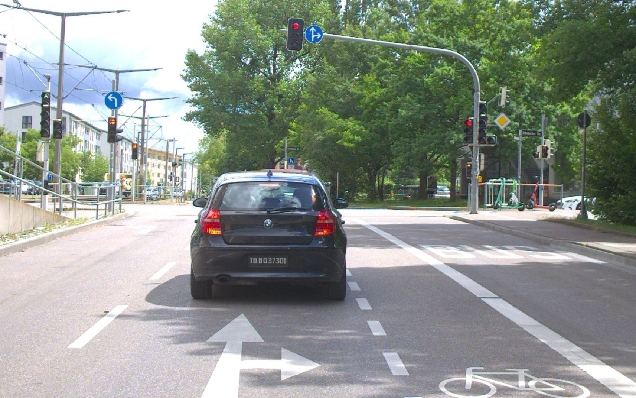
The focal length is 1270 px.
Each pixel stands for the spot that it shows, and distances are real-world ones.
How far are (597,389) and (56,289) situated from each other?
793cm

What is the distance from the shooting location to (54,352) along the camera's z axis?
10287 mm

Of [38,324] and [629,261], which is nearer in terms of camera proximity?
[38,324]

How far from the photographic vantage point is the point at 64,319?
40.4 ft

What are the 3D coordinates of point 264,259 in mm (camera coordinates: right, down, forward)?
(-556, 628, 13265)

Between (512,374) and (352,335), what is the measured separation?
233cm

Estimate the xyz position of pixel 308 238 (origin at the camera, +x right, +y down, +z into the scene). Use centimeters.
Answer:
(-10, 41, 1328)

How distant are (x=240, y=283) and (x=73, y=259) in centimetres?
694

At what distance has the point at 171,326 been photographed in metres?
12.0

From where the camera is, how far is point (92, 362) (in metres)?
9.72

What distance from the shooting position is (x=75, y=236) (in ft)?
85.4

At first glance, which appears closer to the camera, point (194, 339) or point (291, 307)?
point (194, 339)

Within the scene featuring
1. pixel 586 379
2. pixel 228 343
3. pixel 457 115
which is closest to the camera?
pixel 586 379

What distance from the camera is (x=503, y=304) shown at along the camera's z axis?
14.1 meters

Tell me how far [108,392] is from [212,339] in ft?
9.21

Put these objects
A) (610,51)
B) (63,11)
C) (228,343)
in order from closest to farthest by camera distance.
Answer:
(228,343) < (610,51) < (63,11)

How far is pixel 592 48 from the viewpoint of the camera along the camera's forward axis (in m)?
26.2

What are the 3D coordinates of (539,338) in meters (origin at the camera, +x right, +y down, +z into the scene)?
(1.97, 1.23, 11.32)

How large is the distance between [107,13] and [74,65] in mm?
3091

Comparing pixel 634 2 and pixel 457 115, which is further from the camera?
pixel 457 115

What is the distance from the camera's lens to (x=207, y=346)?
1068cm

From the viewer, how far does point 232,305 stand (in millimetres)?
13817

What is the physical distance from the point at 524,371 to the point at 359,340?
198 centimetres
